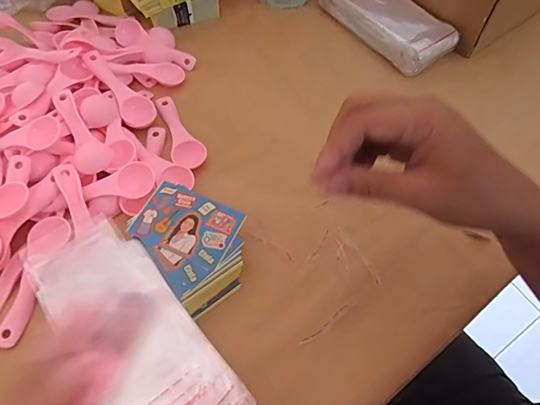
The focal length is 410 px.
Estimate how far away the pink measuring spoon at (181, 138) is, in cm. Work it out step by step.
Opposite edges: (155, 101), (200, 165)
Real size across the line of sight ~ 8.7 cm
Size in the image = sqrt((200 - 155)**2 + (165 - 101)**2) = 78 px
Distance from the camera = focal length * real size / size in the image = 410 * 8.7 / 78 = 45.7 cm
